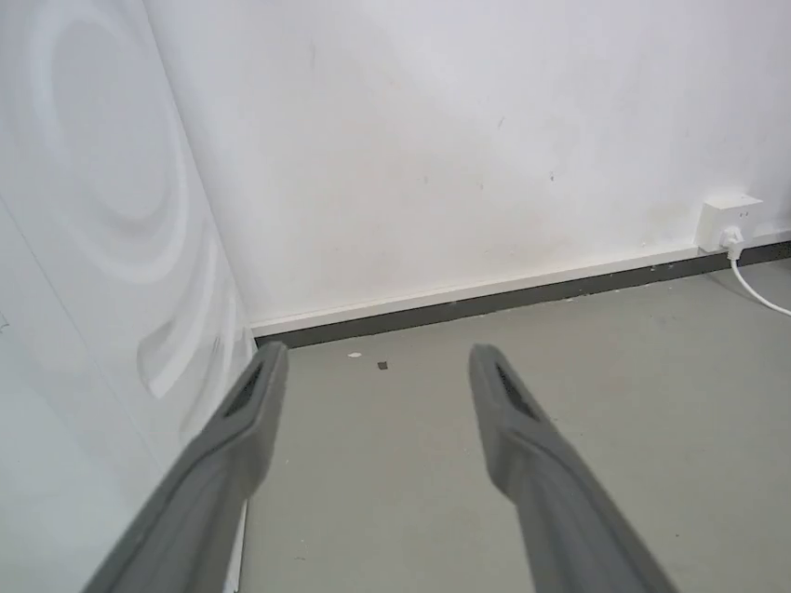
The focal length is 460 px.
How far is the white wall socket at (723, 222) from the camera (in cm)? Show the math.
Physical size ≈ 9.5 cm
Edges: (700, 218), (754, 228)
Size in the image = √((754 − 700)² + (228 − 218)²) = 55 px
Distance = focal length × physical size ÷ size in the image = 460 × 9.5 ÷ 55 = 79.5 cm
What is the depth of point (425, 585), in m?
0.506
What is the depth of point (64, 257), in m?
0.300
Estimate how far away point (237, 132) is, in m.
0.667
